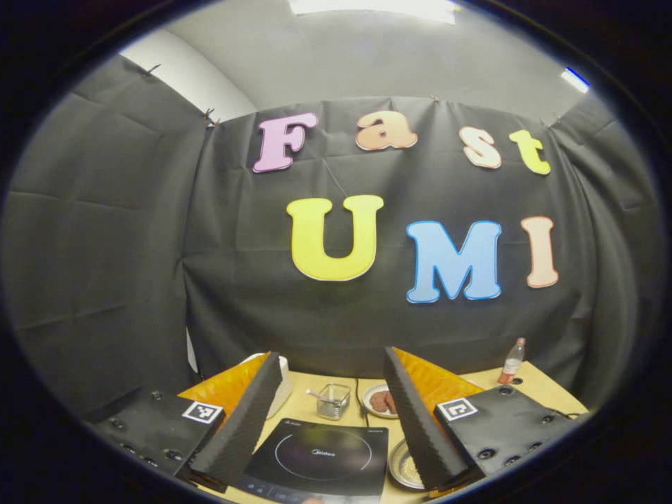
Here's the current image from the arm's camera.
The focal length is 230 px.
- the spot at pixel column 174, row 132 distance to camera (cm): 74.4
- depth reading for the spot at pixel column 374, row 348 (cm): 77.2
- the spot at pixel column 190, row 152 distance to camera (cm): 85.4
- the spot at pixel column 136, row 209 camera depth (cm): 59.3
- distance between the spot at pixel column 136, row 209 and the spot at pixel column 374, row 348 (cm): 111.5
